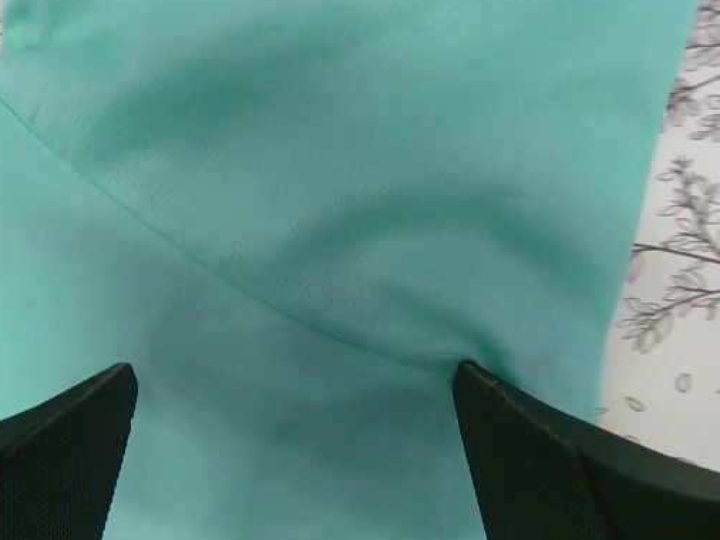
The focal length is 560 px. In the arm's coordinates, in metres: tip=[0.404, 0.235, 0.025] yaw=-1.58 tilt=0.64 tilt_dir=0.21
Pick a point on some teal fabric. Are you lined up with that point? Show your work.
Teal fabric: at (290, 184)
Where the gripper would land if lowered straight down: (300, 363)
Offset right in the image: about -0.002 m
Offset up in the image: about 0.049 m
Image right, in the arm's axes = (cos(yaw), sin(yaw)) = (cos(-1.58), sin(-1.58)) = (-0.009, -1.000)
Image up, in the arm's axes = (-sin(yaw), cos(yaw)) = (1.000, -0.009)
Move = offset right * image right + offset up * image up = -0.002 * (-0.009, -1.000) + 0.049 * (1.000, -0.009) = (0.049, 0.002) m
New position = tip + move = (0.404, 0.235) + (0.049, 0.002) = (0.453, 0.237) m
Length of the move = sqrt(0.049^2 + 0.002^2) = 0.049 m
Lined up (within 0.02 m)? 0.049 >= 0.02, so no
